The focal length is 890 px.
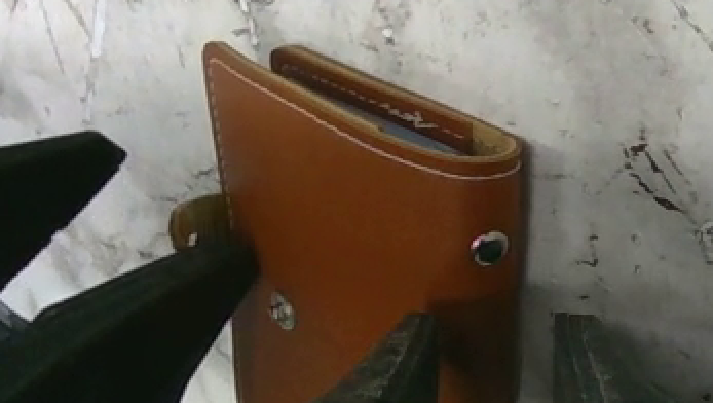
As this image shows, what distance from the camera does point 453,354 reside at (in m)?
0.157

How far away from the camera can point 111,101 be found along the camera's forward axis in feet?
0.921

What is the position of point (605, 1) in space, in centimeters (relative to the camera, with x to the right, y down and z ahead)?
(3.5, -2.9, 12.4)

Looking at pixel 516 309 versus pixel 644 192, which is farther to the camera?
pixel 516 309

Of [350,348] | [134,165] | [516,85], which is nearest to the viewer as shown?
[516,85]

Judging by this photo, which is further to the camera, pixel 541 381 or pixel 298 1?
pixel 298 1

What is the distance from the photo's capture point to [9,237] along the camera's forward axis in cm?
21.0

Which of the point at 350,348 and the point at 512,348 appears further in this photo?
the point at 350,348

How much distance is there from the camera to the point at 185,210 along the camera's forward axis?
8.15 inches

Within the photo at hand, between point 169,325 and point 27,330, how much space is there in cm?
2.5

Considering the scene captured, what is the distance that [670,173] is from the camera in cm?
12.3

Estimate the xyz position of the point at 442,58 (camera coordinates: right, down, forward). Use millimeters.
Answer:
(15, -25, 156)

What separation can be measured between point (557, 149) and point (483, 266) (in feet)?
0.075

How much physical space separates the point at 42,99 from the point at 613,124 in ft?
0.807

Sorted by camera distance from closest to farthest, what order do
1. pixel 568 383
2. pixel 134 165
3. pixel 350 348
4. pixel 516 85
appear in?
pixel 568 383
pixel 516 85
pixel 350 348
pixel 134 165

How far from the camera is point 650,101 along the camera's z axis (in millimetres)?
122

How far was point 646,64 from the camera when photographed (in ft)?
0.396

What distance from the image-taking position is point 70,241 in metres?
0.356

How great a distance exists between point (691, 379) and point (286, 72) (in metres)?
0.103

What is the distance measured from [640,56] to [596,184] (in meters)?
0.023

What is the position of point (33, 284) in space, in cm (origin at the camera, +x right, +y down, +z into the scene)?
(-13.4, 3.6, 41.4)

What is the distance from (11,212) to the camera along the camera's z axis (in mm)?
208
